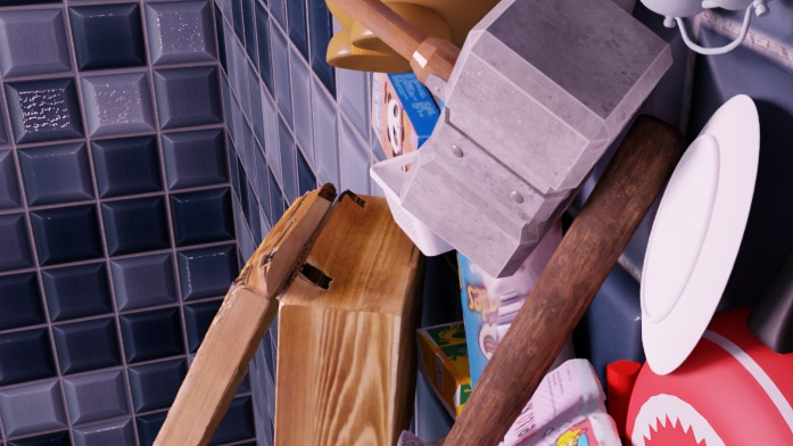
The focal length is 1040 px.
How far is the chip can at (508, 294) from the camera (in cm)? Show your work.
Edge pixels: (557, 216), (574, 357)
Physical size across the view ~ 9.5 cm
Size in the image = sqrt((574 - 557)**2 + (357 - 216)**2) = 142 px
Distance from the camera = focal length * physical size / size in the image = 1040 * 9.5 / 142 = 69.6 cm
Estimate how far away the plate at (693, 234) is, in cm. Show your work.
Edge pixels: (744, 94), (651, 370)
Physical size across the view ~ 13.6 cm
Size in the image = sqrt((744 - 651)**2 + (370 - 94)**2) = 291 px
Distance from the camera = focal length * physical size / size in the image = 1040 * 13.6 / 291 = 48.6 cm
